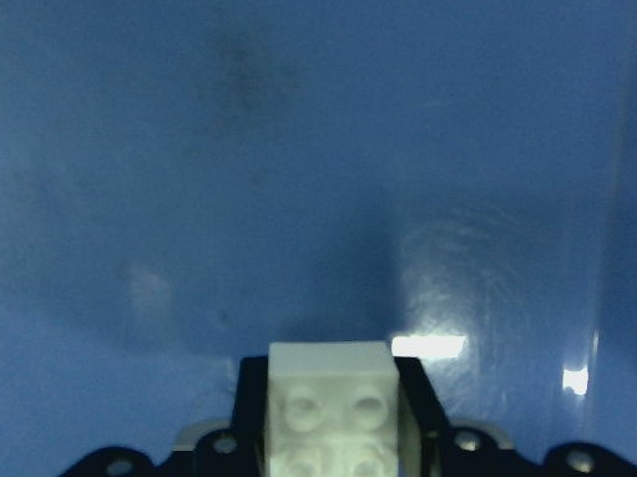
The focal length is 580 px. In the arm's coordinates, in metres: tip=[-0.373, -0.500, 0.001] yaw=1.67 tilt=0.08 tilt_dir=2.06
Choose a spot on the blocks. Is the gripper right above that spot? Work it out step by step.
Blocks: at (332, 404)
Going straight down, the gripper lands at: (336, 387)
Error right in the picture ≈ -0.003 m
Error up in the picture ≈ 0.001 m
Picture right, in the arm's axes = (cos(yaw), sin(yaw)) = (cos(1.67), sin(1.67)) = (-0.099, 0.995)
Picture up, in the arm's axes = (-sin(yaw), cos(yaw)) = (-0.995, -0.099)
Move = error right × picture right + error up × picture up = -0.003 × (-0.099, 0.995) + 0.001 × (-0.995, -0.099) = (-0.001, -0.003) m
Goal = tip + move = (-0.373, -0.500) + (-0.001, -0.003) = (-0.374, -0.503) m
Length of the move = √((-0.001)² + (-0.003)²) = 0.003 m
Lined up (within 0.02 m)? 0.003 < 0.02, so yes
